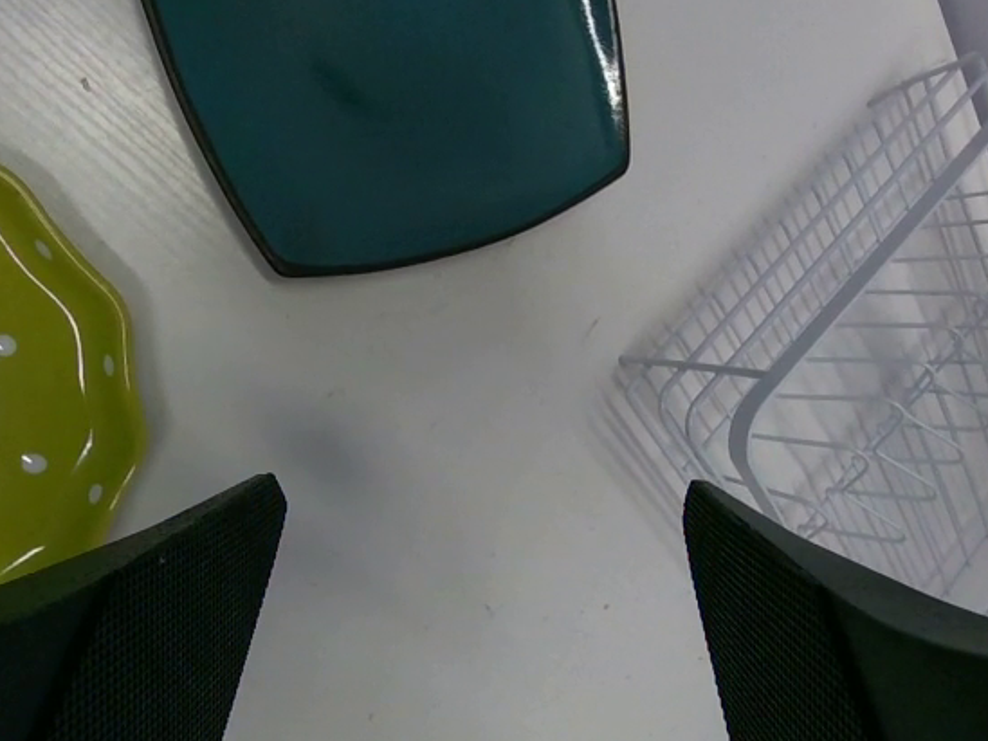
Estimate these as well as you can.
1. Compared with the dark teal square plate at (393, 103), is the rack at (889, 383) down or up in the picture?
down
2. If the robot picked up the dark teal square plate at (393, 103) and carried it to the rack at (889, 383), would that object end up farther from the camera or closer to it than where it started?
farther
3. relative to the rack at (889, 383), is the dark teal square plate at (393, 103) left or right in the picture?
left
